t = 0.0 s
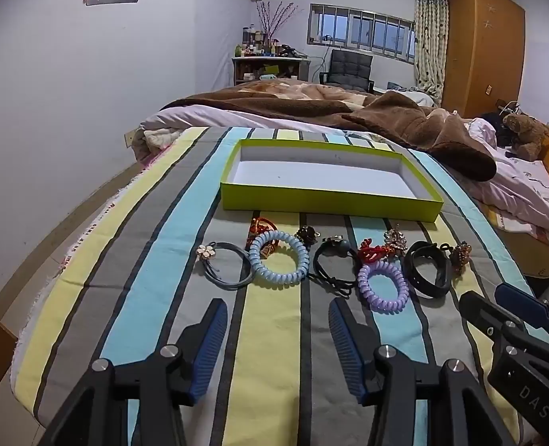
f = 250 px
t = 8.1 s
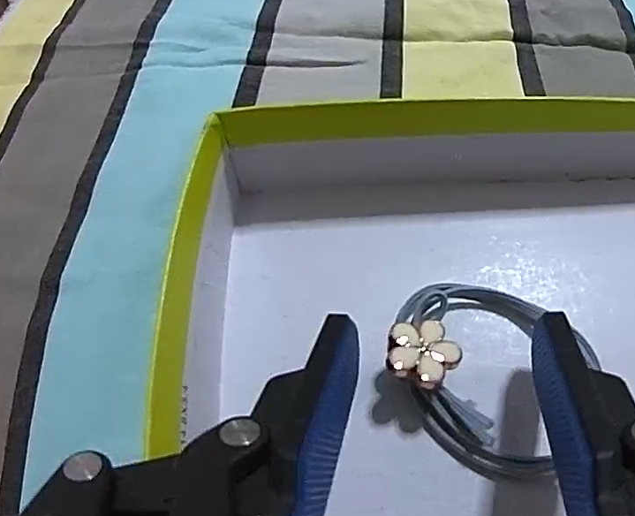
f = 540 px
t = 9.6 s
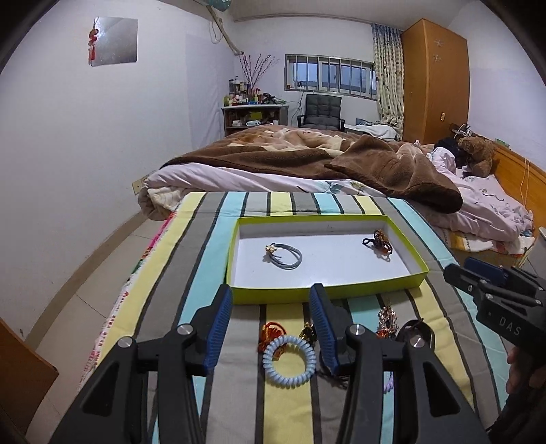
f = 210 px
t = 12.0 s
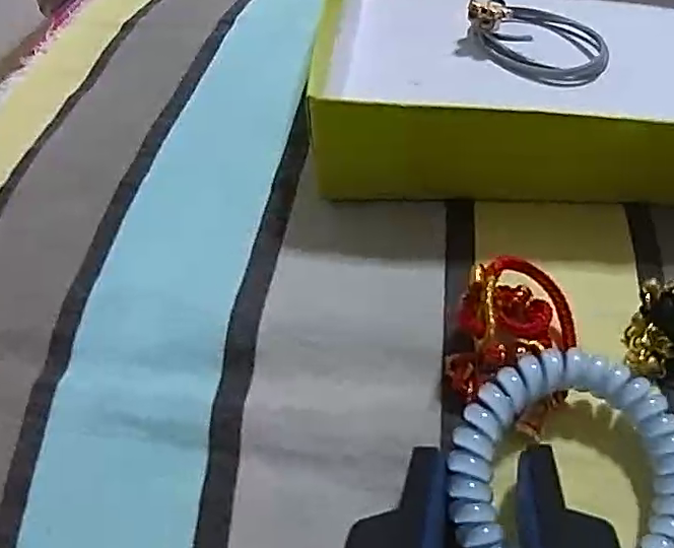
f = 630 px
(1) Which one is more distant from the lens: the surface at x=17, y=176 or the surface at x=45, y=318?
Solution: surface at x=17, y=176
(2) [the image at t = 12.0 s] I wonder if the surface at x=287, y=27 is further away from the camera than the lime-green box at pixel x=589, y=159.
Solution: yes
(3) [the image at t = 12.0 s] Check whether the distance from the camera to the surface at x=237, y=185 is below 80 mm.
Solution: no
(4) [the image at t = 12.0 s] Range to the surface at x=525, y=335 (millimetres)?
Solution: 131
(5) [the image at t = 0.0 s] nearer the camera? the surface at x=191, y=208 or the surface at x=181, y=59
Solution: surface at x=191, y=208
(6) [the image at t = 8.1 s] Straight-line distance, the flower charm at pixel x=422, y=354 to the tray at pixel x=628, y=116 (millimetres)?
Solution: 91
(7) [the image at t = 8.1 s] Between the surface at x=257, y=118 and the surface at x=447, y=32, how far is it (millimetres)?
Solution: 97
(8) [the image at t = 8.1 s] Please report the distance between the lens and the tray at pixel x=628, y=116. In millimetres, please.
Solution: 133
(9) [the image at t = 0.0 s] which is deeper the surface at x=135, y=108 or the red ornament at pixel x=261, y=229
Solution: surface at x=135, y=108
